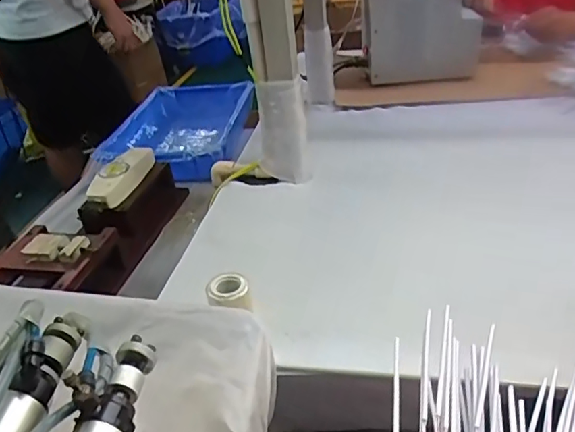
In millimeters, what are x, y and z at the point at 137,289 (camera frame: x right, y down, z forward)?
(-259, 126, 927)

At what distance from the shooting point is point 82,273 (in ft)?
2.570

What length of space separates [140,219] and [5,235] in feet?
4.855

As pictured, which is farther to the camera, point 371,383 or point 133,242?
point 133,242

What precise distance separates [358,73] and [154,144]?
1.739ft

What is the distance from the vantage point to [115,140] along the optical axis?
4.089 ft

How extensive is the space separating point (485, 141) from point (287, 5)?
1.560ft

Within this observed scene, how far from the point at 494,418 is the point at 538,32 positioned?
1171 millimetres

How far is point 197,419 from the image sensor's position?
46.1cm

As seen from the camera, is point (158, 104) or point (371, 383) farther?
point (158, 104)

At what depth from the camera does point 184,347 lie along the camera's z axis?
0.527m

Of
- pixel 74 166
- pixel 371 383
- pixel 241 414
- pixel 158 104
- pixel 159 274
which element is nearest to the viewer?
pixel 241 414

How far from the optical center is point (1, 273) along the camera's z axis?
798 millimetres

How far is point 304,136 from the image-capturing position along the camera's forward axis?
0.857 metres

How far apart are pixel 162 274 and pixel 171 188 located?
23.9cm

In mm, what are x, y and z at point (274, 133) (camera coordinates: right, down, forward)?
(-21, -132, 860)

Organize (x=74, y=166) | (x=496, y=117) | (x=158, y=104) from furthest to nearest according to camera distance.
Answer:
(x=74, y=166) > (x=158, y=104) > (x=496, y=117)

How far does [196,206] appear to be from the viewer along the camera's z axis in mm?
1086

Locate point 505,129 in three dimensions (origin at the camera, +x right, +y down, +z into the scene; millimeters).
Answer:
(414, -163, 1019)

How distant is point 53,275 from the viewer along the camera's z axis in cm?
78.0

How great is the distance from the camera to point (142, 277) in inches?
36.53

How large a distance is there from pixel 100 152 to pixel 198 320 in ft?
2.471

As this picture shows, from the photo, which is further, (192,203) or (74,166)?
(74,166)
